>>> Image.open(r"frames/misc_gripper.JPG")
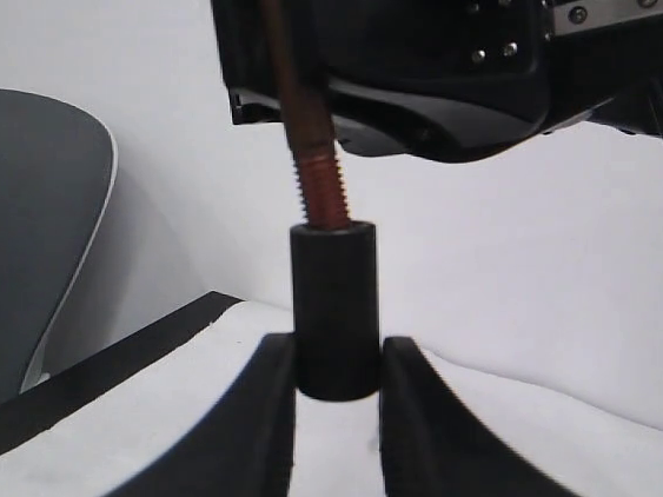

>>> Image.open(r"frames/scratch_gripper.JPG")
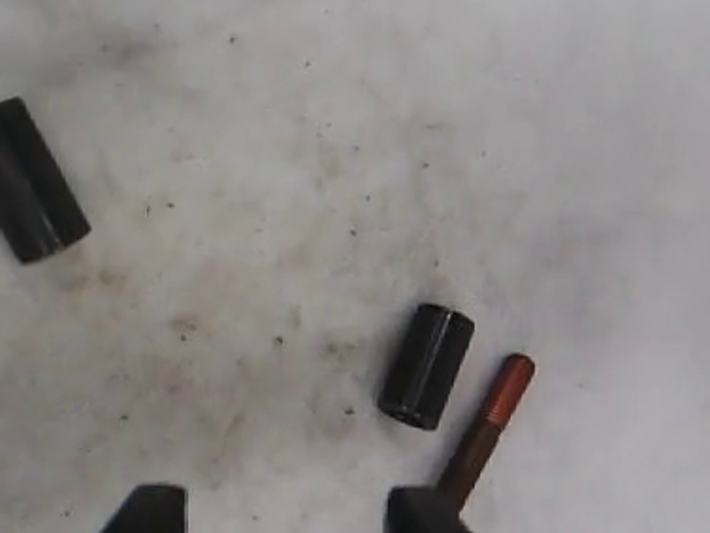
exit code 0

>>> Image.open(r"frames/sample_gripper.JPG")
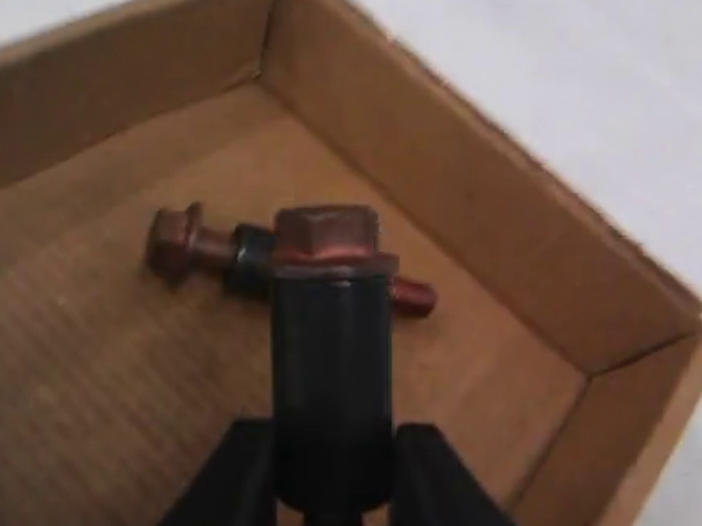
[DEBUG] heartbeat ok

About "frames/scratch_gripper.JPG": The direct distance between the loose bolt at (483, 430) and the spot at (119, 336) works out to 118 mm.
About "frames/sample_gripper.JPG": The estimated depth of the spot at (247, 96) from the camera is 238 mm.
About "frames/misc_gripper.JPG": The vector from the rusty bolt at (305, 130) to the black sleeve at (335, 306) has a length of 35 mm.
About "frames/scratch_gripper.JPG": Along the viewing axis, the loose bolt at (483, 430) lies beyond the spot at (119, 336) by 60 mm.
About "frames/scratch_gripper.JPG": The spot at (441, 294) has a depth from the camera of 288 mm.
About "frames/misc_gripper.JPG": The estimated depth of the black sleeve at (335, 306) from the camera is 115 mm.
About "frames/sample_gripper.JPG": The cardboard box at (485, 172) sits 219 mm from the camera.
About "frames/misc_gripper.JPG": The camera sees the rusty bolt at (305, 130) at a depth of 110 mm.
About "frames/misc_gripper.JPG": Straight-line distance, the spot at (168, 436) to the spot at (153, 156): 434 mm.
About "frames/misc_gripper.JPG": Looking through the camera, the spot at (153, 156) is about 843 mm away.
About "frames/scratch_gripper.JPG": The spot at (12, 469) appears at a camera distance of 207 mm.
